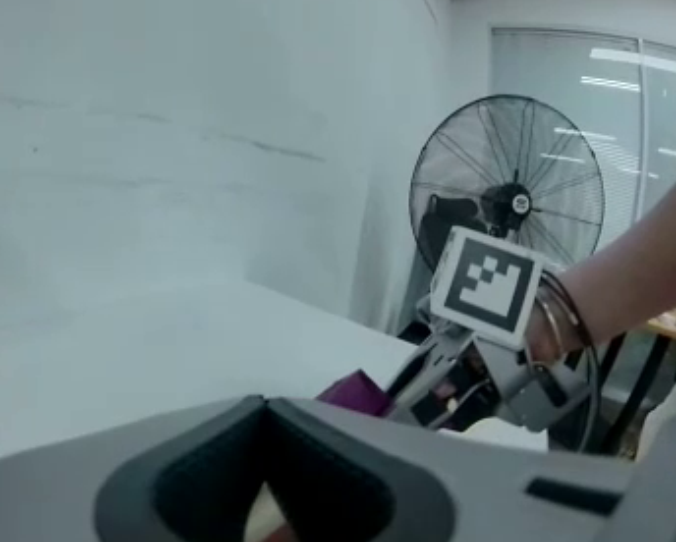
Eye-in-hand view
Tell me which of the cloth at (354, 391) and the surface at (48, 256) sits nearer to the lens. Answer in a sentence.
It looks like the cloth at (354, 391) is nearer.
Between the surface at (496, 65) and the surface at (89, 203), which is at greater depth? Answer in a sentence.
That would be the surface at (496, 65).
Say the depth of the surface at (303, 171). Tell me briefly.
Somewhere near 74cm.
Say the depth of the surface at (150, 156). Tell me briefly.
39cm or so.
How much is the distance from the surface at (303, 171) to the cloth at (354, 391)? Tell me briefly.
Roughly 63cm in a straight line.
